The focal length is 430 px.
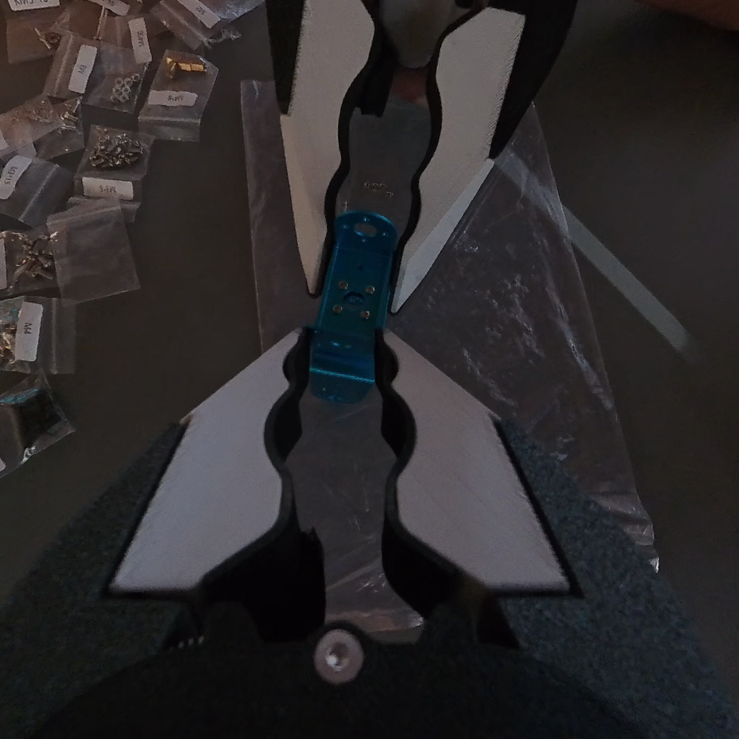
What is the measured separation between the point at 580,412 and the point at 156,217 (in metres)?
0.254

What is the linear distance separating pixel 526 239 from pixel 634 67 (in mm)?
137

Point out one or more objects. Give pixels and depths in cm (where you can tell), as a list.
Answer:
- clear plastic bag [516, 306]
- blue anodised metal bracket [350, 289]: 15.9 cm

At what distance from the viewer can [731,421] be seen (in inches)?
8.96

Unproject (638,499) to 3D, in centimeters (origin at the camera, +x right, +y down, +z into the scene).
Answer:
(12.9, 6.2, 21.6)

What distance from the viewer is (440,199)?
156 mm

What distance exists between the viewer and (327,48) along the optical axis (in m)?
0.143

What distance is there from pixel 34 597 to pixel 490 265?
23.5 centimetres

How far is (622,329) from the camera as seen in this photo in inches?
9.33

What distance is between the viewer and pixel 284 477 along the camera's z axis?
80 millimetres

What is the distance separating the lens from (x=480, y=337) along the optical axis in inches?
9.18

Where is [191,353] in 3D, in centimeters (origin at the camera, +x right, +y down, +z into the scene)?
(-9.5, -0.9, 22.6)

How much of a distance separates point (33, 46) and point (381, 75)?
25.7 cm

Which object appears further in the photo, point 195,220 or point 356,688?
point 195,220

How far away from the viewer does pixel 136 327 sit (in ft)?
0.748

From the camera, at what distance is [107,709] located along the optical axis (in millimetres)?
45

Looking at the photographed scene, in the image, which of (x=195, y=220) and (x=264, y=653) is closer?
(x=264, y=653)
